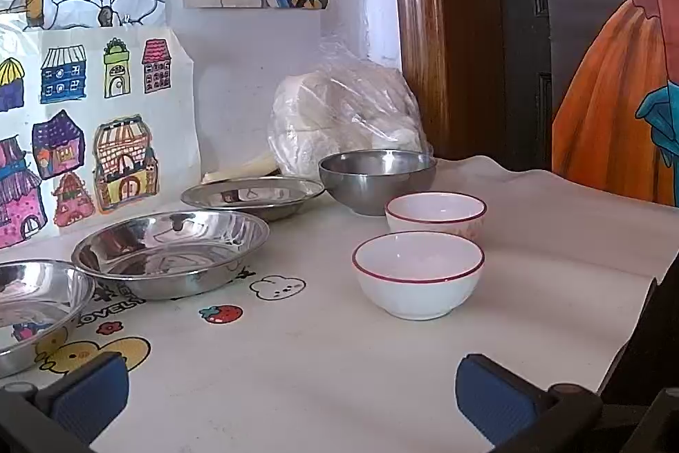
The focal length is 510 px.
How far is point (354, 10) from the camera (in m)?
0.757
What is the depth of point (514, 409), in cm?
9.4
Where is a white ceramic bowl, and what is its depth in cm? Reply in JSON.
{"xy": [433, 282], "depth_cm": 29.2}
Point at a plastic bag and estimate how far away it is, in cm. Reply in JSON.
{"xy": [352, 104], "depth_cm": 60.0}
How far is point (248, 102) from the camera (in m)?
0.660
